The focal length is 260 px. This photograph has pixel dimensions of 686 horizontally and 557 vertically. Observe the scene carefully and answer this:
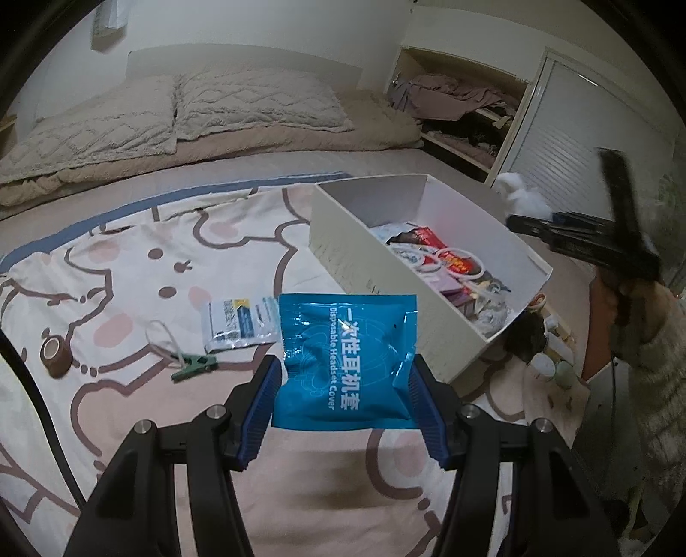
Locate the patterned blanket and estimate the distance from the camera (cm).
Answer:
(128, 266), 29.1 cm

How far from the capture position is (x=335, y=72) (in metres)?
0.991

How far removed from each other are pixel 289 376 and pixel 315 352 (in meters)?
0.015

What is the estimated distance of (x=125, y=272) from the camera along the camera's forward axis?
11.11 inches

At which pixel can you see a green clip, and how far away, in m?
(195,364), 0.227 m

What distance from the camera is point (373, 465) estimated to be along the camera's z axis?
0.672ft

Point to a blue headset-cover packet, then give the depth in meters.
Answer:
[347, 360], 0.103 meters

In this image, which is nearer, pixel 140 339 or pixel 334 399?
pixel 334 399

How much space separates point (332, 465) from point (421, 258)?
1.014 feet

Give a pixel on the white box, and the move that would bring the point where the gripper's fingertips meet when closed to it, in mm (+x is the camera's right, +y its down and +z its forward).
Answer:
(428, 325), offset (89, -3, 121)

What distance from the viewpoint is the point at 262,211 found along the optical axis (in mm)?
442

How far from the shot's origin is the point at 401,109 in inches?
47.59

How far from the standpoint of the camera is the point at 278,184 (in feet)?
1.843

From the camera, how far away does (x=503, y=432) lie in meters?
0.063

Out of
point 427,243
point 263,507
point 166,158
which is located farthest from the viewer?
point 166,158

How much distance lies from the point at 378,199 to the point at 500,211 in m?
0.714

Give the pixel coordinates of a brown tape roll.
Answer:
(56, 355)

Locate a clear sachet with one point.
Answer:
(240, 321)

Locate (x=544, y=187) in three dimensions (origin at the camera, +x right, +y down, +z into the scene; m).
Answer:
(0.880, -0.458, 0.813)

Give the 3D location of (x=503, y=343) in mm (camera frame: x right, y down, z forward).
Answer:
(264, 81, 362)

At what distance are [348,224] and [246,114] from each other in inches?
26.65

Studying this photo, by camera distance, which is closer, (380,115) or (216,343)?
(216,343)

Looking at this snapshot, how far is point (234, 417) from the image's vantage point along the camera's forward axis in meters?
0.072
